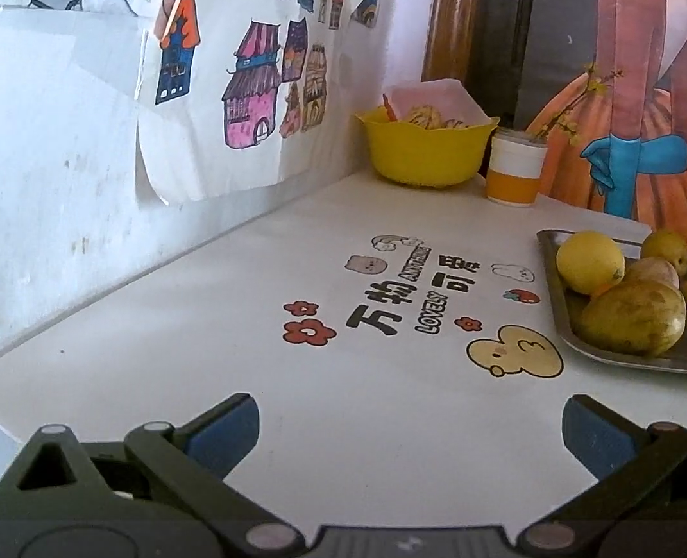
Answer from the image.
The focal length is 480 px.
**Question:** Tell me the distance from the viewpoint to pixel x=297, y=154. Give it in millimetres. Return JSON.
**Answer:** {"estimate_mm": 508}

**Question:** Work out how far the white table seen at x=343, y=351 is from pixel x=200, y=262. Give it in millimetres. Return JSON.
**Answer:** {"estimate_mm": 152}

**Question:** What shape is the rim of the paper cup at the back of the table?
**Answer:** Round

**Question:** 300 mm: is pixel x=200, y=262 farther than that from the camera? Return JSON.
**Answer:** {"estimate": true}

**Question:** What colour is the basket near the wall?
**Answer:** The basket is yellow.

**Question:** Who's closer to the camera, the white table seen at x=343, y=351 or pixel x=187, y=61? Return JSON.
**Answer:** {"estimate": "white table seen at x=343, y=351"}

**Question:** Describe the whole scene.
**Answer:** A gripper with two dark jaws faces a tabletop printed with cartoon pictures, flowers and lettering. A tray of fruit sits on the right, with a basket and a cup further back. Drawings of colourful houses hang on the wall at the left, and a large picture of a figure is at the back right.

